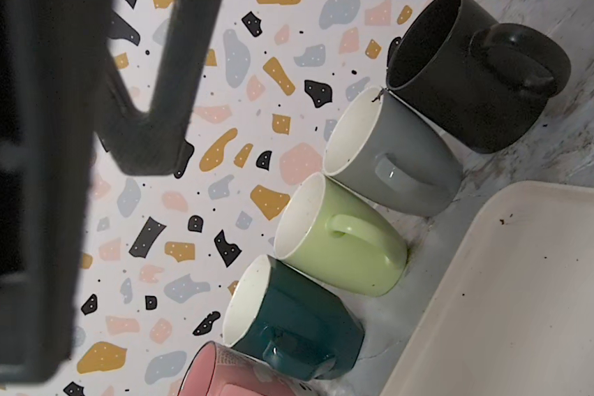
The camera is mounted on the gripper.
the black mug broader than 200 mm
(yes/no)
no
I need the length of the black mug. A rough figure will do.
around 124 mm
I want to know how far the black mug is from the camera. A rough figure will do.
around 337 mm
